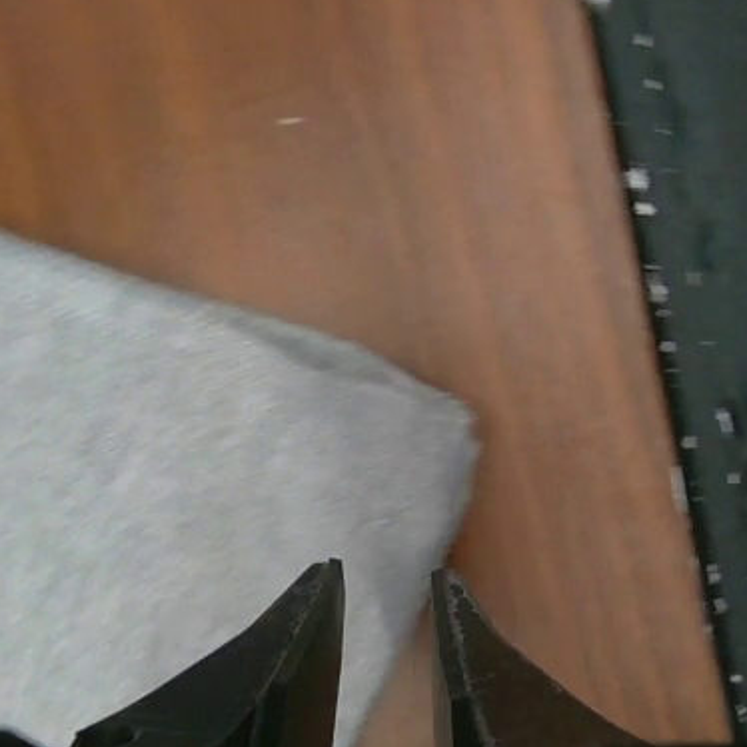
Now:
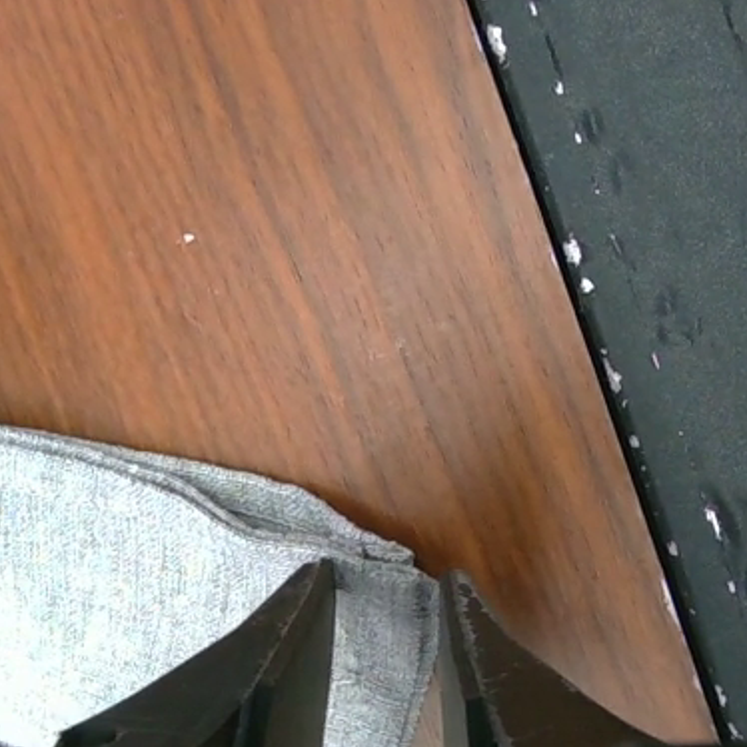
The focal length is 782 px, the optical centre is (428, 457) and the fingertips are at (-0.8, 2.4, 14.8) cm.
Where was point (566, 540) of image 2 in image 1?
[598, 428]
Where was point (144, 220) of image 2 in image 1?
[248, 99]
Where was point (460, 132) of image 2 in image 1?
[555, 63]
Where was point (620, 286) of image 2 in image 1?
[673, 213]
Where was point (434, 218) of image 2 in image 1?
[519, 135]
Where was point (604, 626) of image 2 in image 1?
[622, 505]
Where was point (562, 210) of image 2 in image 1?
[633, 142]
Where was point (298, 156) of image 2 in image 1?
[406, 63]
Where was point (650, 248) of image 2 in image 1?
[701, 185]
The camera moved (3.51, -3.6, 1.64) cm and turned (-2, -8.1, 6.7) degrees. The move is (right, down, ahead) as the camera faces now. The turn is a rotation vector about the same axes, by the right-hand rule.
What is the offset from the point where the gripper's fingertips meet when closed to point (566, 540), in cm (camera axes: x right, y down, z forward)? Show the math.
Same point in image 1: (598, 428)
Lens distortion: small
Without the rotation = (598, 428) rotated by (2, 8.1, -6.7) degrees = (712, 372)
Parallax in y = 372 − 540 = -168 px
Pixels from centre = 372 − 457 = -85 px
Depth = (focal length × move down − pixels from centre × move ahead) / parallax = (782 × (-3.6) − (-85) × 1.64) / (-168) = (-2815.2 − (-139.4)) / (-168) = -2675.8 / (-168) = 15.9 cm
Right of the camera = (x − centre x) × depth / focal length = (566 − 428) × 15.9 / 782 = 2.8 cm
Down from the camera = (y − centre y) × depth / focal length = (540 − 457) × 15.9 / 782 = 1.7 cm
Offset = (right, down, depth) − fingertips = (2.8, 1.7, 15.9) − (-0.8, 2.4, 14.8) = (3.6, -0.7, 1.1) cm
Between the fingers? maybe
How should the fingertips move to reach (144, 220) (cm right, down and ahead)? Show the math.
Same point in image 1: (248, 99)
Lens distortion: small
Without the rotation = (248, 99) rotated by (2, 8.1, -6.7) degrees = (318, 92)
Parallax in x = 318 − 144 = 174 px
Pixels from centre = 318 − 428 = -110 px
Depth = (focal length × move right − pixels from centre × move ahead) / parallax = (782 × 3.51 − (-110) × 1.64) / 174 = (2744.82 − (-180.4)) / 174 = 2925.22 / 174 = 16.8 cm
Right of the camera = (x − centre x) × depth / focal length = (144 − 428) × 16.8 / 782 = -6.1 cm
Down from the camera = (y − centre y) × depth / focal length = (220 − 457) × 16.8 / 782 = -5.1 cm
Offset = (right, down, depth) − fingertips = (-6.1, -5.1, 16.8) − (-0.8, 2.4, 14.8) = (-5.3, -7.5, 2.0) cm
Between the fingers? no
